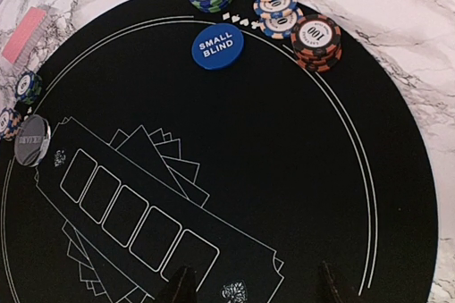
[request] For a two-finger grasp, how wide is the blue small-blind disc?
A. 0.049 meters
B. 0.029 meters
[reply] A. 0.049 meters
[request] Give me the range from the camera to the blue small-blind disc.
A. 0.520 meters
B. 0.268 meters
[reply] B. 0.268 meters
